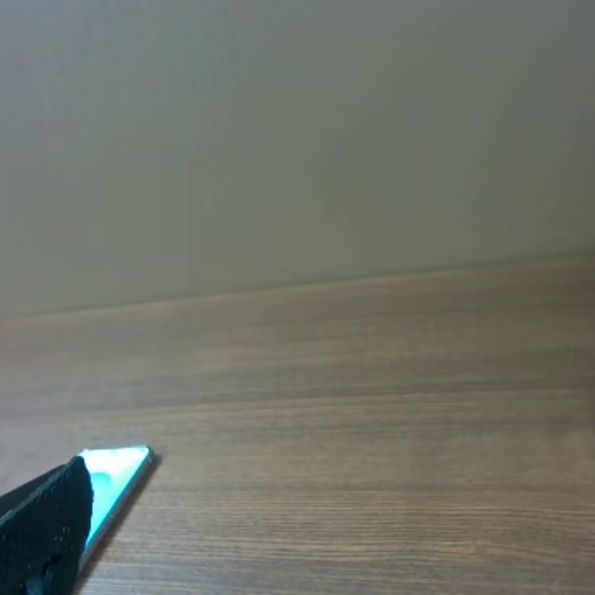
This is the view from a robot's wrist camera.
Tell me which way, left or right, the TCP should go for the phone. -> left
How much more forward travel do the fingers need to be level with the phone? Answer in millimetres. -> 237mm
